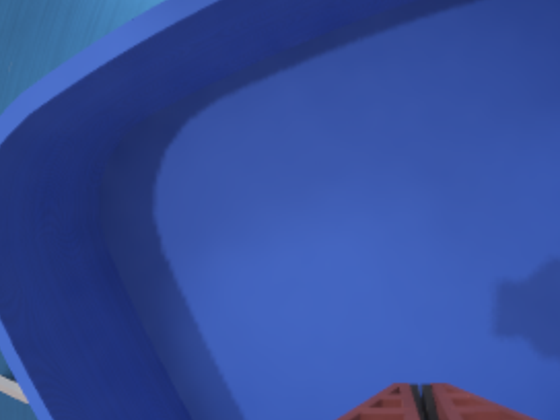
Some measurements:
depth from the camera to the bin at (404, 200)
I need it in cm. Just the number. 17.6
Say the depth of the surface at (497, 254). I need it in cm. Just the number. 17.1
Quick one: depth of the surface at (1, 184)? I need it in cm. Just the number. 14.0
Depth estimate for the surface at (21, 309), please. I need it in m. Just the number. 0.147
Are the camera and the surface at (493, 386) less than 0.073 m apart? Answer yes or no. no
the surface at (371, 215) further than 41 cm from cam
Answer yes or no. no
